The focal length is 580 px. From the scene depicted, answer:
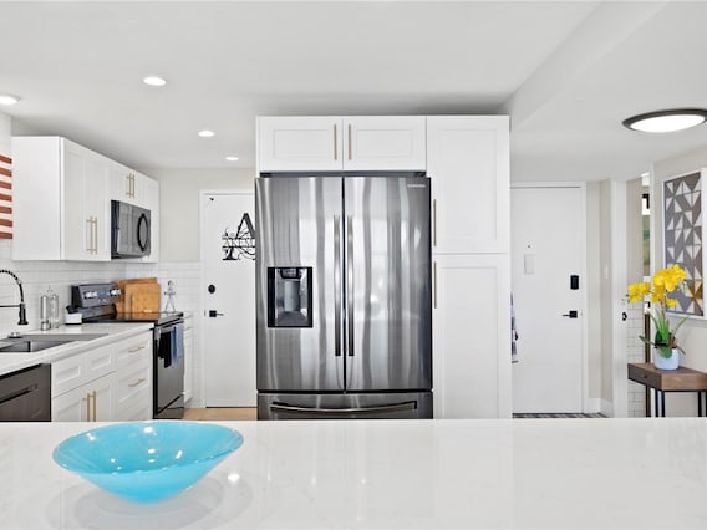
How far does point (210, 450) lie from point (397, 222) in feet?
7.58

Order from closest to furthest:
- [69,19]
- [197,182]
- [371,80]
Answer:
[69,19]
[371,80]
[197,182]

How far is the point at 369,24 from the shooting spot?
242 cm

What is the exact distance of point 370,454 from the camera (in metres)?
1.28

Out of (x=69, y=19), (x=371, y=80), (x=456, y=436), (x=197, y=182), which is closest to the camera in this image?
(x=456, y=436)

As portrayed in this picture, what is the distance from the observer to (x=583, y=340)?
5244mm

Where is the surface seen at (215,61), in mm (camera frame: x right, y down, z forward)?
(-676, -1000, 2831)

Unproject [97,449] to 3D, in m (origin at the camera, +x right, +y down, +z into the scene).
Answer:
(-0.49, 0.35, 1.10)

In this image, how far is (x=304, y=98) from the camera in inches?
134

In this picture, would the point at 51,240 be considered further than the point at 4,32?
Yes

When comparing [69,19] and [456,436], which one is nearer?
[456,436]

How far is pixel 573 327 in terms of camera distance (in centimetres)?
525

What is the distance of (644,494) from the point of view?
1048mm

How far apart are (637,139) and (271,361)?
2635 millimetres

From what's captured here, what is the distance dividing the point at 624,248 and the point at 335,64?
3.40 meters

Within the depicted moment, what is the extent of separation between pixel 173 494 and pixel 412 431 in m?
0.68

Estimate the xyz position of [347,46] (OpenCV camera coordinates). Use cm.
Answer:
(-3, -101, 265)

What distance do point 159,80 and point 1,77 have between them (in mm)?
820

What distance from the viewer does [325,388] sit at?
3.24 meters

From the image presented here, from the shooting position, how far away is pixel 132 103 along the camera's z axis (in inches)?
139

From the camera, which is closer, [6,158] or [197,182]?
[6,158]

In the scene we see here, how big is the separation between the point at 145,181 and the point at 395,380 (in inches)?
127

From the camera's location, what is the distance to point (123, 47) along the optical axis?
2.67 m
